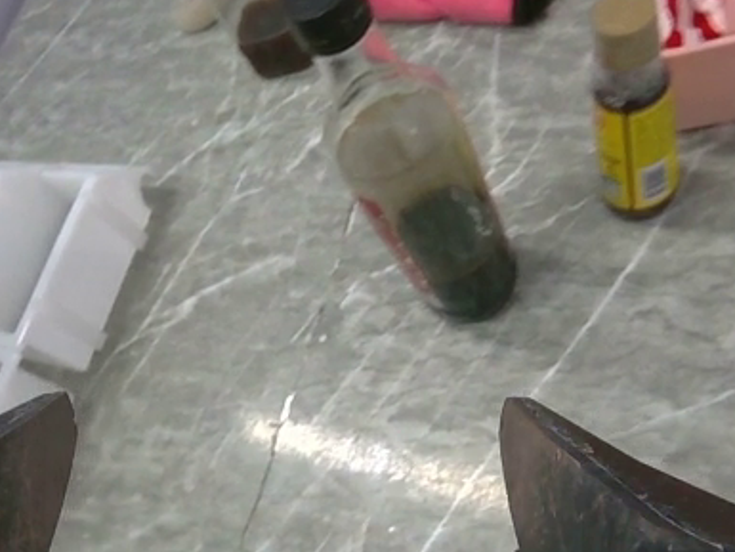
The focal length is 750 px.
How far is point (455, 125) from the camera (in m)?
0.337
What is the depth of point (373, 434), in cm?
46.8
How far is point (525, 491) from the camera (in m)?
0.131
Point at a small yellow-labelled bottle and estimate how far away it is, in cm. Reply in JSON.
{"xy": [634, 107], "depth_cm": 37.0}
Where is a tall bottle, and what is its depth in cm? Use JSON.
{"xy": [398, 140], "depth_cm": 32.6}
